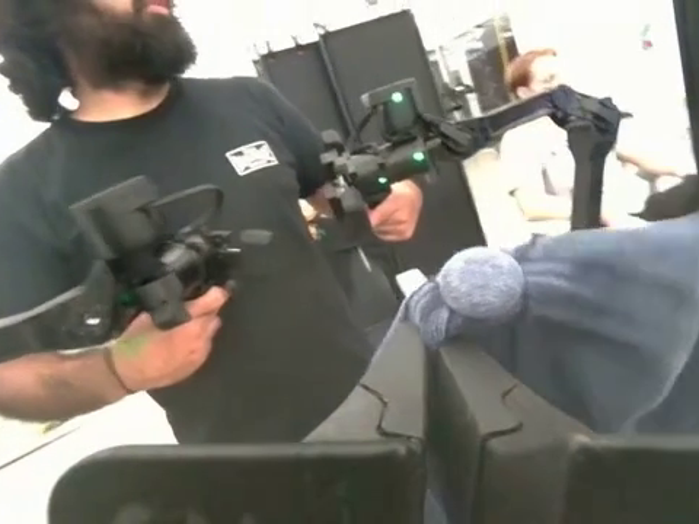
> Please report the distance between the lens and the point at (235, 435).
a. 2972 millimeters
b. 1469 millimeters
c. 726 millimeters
c
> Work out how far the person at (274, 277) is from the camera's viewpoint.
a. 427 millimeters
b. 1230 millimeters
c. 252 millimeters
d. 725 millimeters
d
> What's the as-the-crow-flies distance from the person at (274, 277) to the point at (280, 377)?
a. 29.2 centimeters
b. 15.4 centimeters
b
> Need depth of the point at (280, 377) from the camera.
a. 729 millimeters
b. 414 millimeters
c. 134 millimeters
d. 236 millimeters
a
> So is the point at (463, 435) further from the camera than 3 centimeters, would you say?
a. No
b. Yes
b
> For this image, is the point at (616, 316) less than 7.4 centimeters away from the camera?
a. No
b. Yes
a
